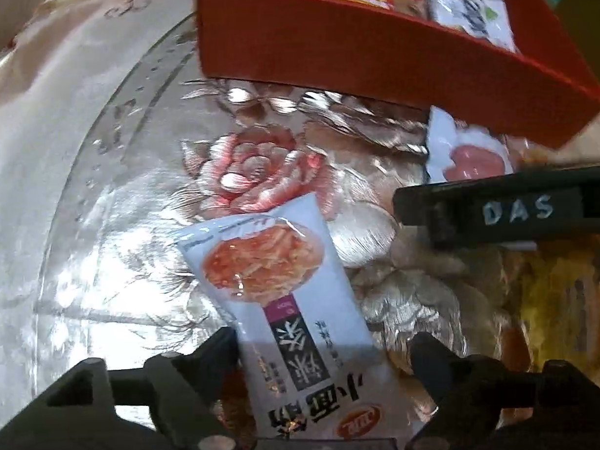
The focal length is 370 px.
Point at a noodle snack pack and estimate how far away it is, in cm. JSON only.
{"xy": [319, 377], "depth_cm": 14.5}
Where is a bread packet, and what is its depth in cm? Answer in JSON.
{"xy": [471, 6], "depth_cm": 19.5}
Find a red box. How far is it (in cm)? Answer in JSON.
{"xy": [539, 94], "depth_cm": 19.9}
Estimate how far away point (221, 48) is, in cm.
18.5
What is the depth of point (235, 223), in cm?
15.8
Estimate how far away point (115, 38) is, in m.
0.208
